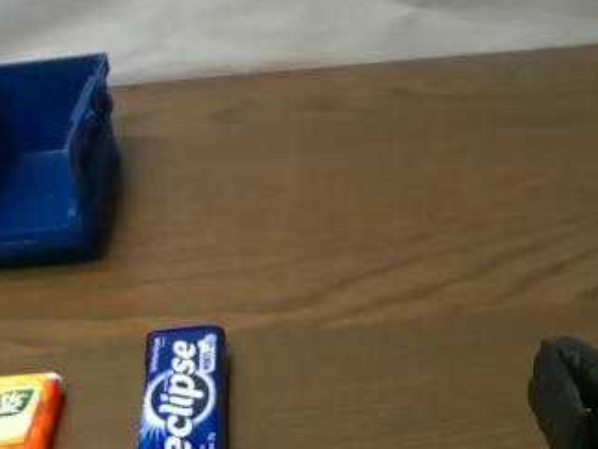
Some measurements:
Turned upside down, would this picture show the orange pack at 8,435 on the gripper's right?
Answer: yes
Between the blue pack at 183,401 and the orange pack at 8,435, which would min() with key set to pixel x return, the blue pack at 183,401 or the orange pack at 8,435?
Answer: the orange pack
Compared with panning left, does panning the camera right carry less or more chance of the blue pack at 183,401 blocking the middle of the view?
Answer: less
